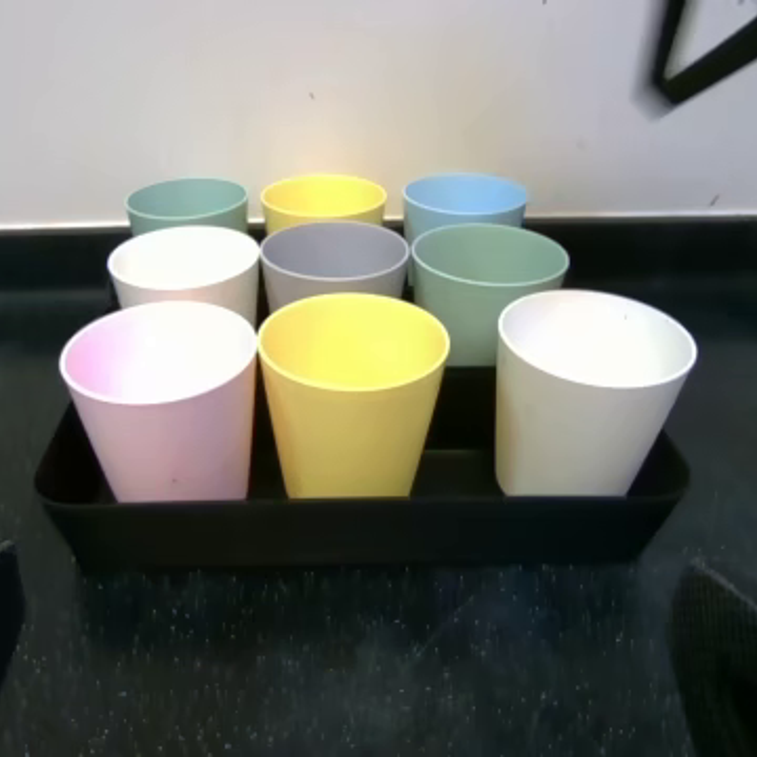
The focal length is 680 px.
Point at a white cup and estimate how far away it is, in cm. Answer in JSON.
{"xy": [598, 356], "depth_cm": 29.1}
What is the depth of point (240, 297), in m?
0.333
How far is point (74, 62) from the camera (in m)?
0.431
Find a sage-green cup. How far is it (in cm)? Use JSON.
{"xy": [488, 263], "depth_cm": 36.6}
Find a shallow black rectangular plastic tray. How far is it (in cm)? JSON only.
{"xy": [461, 524], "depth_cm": 27.6}
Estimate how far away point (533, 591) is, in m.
0.281
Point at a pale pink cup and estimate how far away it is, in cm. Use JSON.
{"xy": [158, 366], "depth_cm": 30.1}
